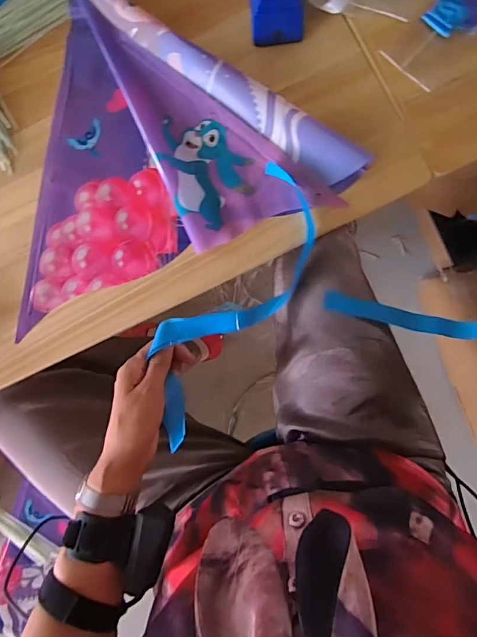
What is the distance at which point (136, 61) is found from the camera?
565 mm

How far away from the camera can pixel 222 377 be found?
1.225 metres

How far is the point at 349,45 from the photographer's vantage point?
0.561 meters

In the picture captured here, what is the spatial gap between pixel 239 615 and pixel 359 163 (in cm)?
49.7

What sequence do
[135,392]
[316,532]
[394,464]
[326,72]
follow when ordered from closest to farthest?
[316,532], [135,392], [394,464], [326,72]

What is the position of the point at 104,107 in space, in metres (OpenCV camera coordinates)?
(-0.193, -0.310, 0.594)

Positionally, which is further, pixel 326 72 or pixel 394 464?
pixel 326 72

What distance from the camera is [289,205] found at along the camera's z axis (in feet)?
1.859

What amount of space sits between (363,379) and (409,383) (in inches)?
2.92

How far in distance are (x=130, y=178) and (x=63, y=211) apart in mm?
106

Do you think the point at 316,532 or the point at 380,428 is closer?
the point at 316,532

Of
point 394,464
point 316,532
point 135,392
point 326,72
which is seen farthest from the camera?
point 326,72

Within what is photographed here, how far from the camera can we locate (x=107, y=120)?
59.6 centimetres

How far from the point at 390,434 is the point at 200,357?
554 mm

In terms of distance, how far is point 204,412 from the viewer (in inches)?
47.26

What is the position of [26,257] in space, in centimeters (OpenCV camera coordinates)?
(-29.7, -9.3, 61.2)

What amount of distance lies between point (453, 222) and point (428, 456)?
2.185 ft

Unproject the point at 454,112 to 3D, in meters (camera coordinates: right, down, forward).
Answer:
(0.299, -0.287, 0.549)

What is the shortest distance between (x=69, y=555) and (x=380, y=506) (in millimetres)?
279

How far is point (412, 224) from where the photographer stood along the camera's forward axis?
3.434ft

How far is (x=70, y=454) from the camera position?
0.660 m

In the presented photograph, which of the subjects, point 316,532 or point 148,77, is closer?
point 316,532

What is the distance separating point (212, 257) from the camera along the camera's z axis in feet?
1.904
